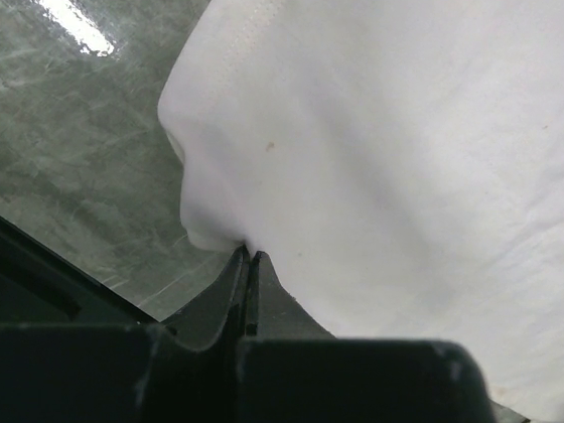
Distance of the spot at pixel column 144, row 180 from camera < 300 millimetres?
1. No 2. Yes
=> 2.
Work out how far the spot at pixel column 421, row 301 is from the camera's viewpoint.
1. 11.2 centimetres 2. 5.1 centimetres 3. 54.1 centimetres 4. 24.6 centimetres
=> 4.
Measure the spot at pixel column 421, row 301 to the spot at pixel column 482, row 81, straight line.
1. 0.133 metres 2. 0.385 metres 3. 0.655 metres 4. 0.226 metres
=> 1.
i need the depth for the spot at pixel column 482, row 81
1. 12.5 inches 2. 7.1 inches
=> 2.
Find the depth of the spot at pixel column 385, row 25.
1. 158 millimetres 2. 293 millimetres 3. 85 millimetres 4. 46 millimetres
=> 1.
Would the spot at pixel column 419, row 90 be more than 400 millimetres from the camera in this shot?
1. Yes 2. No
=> 2.
